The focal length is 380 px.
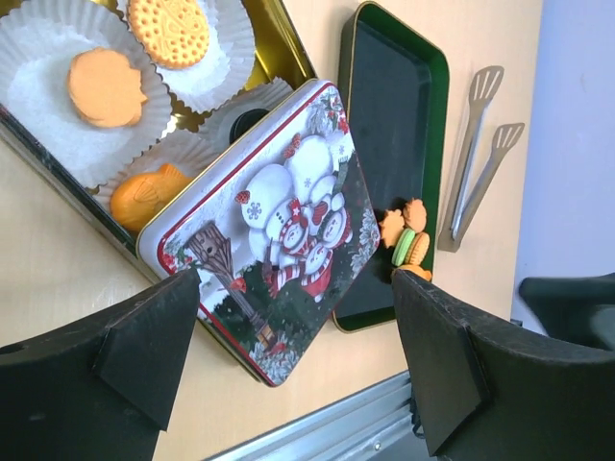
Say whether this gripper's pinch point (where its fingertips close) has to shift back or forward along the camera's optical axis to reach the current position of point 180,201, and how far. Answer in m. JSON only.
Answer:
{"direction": "forward", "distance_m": 0.045}

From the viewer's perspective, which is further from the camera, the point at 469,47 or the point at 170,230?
the point at 469,47

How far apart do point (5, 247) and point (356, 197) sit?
0.229 meters

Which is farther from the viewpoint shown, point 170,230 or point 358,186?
point 358,186

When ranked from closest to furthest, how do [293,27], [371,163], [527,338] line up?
[527,338] → [293,27] → [371,163]

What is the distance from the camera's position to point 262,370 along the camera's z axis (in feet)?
0.873

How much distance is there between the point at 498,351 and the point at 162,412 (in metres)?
0.098

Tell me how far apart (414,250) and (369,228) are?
0.119 m

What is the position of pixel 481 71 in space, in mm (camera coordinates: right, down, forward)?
(249, -239, 540)

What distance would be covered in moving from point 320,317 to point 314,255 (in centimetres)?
6.1

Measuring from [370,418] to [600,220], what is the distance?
0.568 meters

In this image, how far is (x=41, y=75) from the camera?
0.199m

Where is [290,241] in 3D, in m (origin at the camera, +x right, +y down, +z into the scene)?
(-0.013, 0.004, 0.255)

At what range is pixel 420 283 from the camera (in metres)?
0.122

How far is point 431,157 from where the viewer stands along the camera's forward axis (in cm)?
46.6

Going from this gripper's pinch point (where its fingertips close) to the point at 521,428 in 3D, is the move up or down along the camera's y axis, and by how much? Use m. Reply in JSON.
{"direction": "down", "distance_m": 0.017}

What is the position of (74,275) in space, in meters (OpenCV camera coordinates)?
(-0.138, 0.023, 0.219)

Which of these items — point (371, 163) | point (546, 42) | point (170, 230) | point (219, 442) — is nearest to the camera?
point (170, 230)

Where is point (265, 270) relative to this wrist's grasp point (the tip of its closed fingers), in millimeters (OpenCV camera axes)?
(-23, 6, 94)

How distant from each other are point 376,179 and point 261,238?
0.207 m

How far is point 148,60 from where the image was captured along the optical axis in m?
0.221

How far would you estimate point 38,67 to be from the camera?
0.197 metres

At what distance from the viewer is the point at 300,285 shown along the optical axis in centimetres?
27.7

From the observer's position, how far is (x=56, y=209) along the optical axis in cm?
20.9

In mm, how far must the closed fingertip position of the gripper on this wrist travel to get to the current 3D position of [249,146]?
97

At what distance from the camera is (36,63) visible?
19.7cm

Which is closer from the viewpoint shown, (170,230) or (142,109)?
(170,230)
